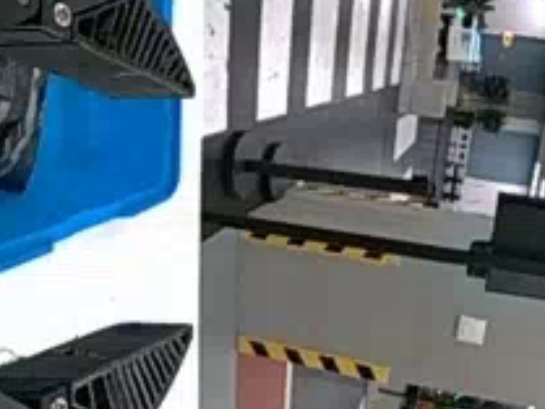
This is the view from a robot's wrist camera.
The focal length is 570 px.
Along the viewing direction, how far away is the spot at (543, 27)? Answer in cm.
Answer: 1142.4 cm
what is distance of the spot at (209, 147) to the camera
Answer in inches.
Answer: 96.0 in
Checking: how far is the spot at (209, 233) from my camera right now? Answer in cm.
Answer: 253.6 cm
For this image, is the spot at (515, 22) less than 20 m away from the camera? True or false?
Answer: True
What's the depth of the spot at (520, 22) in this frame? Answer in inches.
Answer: 456.9 in
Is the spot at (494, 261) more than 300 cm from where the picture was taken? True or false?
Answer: False
